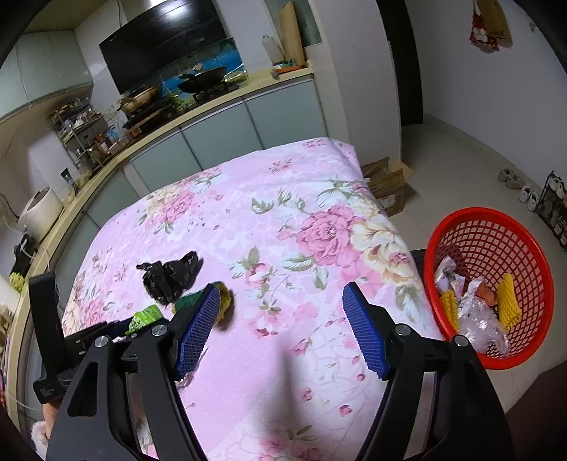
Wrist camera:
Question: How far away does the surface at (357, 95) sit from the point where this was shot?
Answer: The surface at (357, 95) appears at a camera distance of 782 mm.

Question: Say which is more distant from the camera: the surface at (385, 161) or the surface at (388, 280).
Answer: Of the surface at (385, 161) and the surface at (388, 280), the more remote from the camera is the surface at (385, 161).

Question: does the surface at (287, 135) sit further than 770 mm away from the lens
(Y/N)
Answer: Y

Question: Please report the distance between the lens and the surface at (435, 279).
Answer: The range from the camera to the surface at (435, 279) is 229 mm.

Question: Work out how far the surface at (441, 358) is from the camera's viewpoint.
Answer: In camera coordinates, the surface at (441, 358) has a depth of 56 mm.

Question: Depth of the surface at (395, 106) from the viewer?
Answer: The depth of the surface at (395, 106) is 831 mm.

